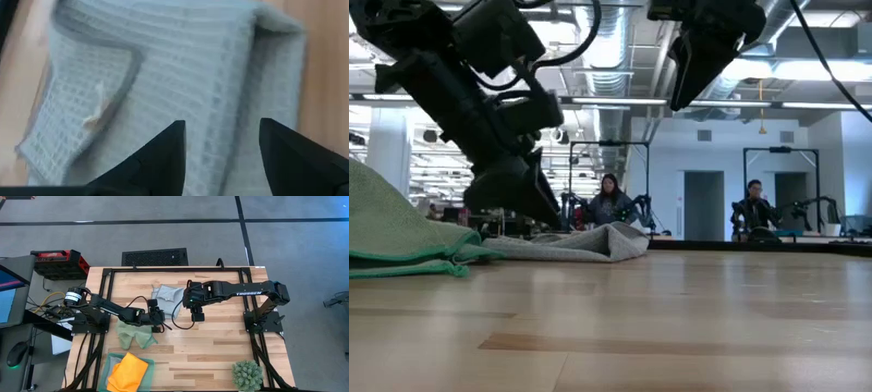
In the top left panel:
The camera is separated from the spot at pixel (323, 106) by 13.4 cm.
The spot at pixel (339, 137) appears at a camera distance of 12.7 cm.
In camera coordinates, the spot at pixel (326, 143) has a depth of 13.0 cm.
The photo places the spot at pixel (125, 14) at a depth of 20.3 cm.
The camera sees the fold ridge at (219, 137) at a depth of 14.3 cm.
